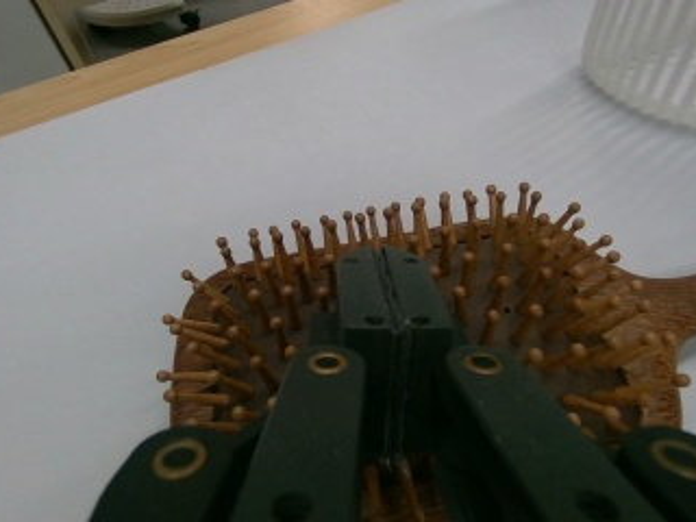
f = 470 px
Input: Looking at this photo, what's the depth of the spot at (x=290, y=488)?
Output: 4.7 centimetres
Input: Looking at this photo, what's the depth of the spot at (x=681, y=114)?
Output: 19.5 centimetres
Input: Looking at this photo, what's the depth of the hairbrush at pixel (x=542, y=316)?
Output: 12.1 centimetres
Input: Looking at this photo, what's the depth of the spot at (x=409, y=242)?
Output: 13.9 centimetres
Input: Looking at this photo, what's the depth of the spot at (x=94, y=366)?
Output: 15.1 centimetres
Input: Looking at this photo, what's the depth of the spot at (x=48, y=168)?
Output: 21.9 centimetres
